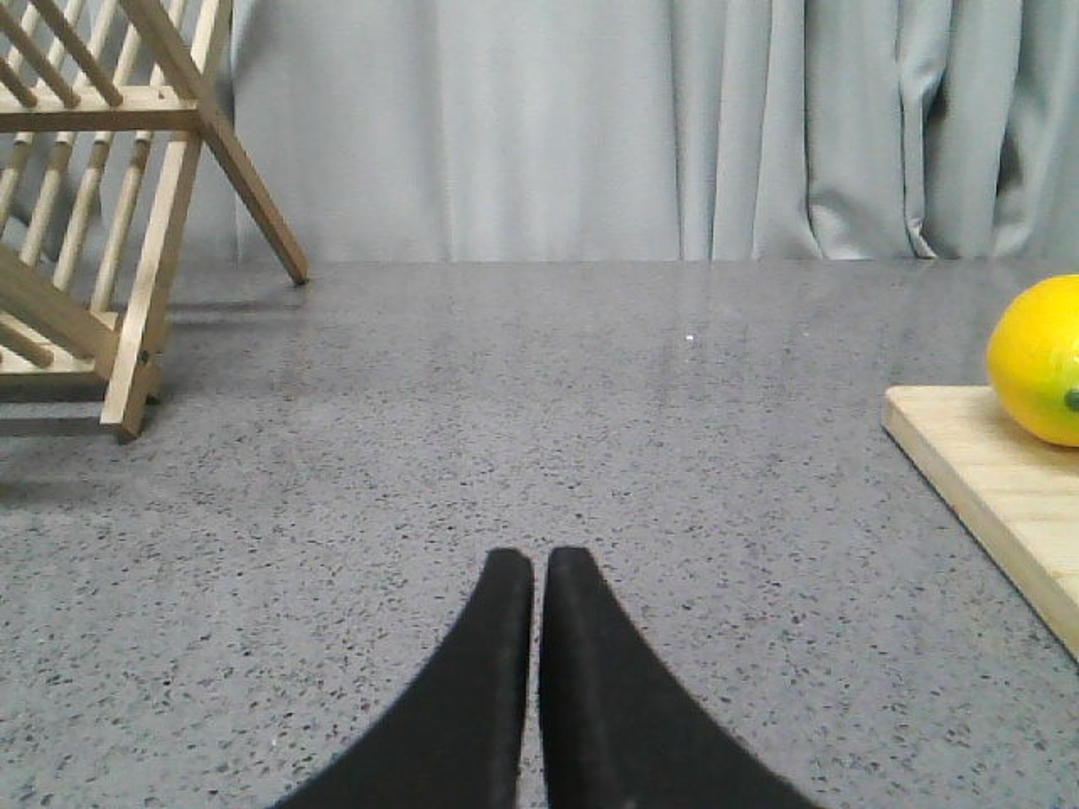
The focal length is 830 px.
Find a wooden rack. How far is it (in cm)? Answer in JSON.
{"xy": [64, 91], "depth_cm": 43.6}
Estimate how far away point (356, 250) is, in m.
0.71
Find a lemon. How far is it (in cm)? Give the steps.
Location: (1032, 353)
Opposite edges: (1032, 287), (1032, 432)
Span in the image = 432 - 287 = 145 px
Actual span ≈ 5.7 cm
Depth = focal length × actual span / span in the image = 830 × 5.7 / 145 = 32.6 cm
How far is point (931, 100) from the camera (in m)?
0.64
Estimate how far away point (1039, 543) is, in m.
0.27
